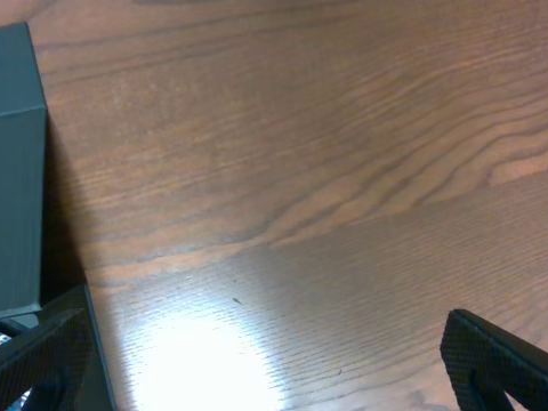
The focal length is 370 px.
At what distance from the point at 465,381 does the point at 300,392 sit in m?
0.32

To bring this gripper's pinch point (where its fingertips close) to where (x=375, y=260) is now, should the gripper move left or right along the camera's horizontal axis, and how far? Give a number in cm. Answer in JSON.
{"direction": "right", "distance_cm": 10.1}

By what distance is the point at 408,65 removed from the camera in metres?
0.36

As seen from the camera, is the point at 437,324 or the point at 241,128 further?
the point at 437,324

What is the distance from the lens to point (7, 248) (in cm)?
28.0

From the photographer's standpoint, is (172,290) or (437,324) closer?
(172,290)

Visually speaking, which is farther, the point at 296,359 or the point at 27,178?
the point at 296,359

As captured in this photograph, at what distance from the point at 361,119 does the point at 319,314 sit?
0.19 meters

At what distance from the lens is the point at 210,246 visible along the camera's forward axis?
35.2 centimetres

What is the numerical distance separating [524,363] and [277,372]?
325 mm

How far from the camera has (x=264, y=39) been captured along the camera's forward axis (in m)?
0.34

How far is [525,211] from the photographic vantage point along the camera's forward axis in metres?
0.37

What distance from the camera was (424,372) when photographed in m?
0.38

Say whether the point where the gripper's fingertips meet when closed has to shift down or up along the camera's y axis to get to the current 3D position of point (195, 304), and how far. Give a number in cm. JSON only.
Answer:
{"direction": "down", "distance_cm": 6.0}

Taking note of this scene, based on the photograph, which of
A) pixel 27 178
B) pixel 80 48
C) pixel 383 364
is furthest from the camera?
pixel 383 364

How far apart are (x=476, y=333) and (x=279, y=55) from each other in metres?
0.32

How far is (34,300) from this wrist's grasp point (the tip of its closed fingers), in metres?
0.24

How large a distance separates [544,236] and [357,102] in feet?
0.76

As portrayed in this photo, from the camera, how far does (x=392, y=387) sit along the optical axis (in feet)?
1.23

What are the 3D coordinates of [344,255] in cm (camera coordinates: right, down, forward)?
(6.8, 4.8, 36.2)

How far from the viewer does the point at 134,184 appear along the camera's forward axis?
13.50 inches

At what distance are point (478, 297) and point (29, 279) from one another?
1.326 feet

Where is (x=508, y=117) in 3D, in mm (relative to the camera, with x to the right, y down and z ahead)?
(230, -87, 367)

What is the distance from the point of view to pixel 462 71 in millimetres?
361

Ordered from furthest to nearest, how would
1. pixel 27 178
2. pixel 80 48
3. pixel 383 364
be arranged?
1. pixel 383 364
2. pixel 80 48
3. pixel 27 178

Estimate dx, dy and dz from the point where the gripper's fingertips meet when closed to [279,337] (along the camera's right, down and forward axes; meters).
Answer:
(0.008, 0.094, 0.267)

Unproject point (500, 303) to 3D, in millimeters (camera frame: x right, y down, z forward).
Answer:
(228, 99, 378)
